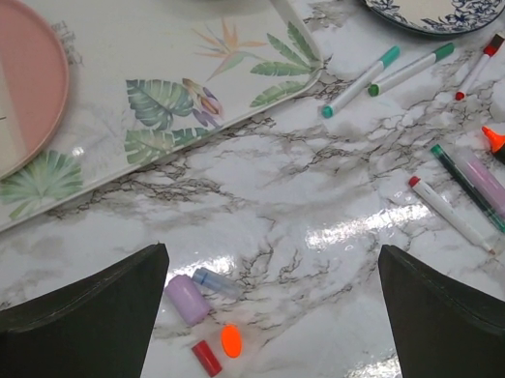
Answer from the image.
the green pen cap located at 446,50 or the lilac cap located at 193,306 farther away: The green pen cap
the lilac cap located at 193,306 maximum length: 4.3 cm
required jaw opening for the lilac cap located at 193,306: 2.3 cm
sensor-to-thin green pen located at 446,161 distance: 39.8 cm
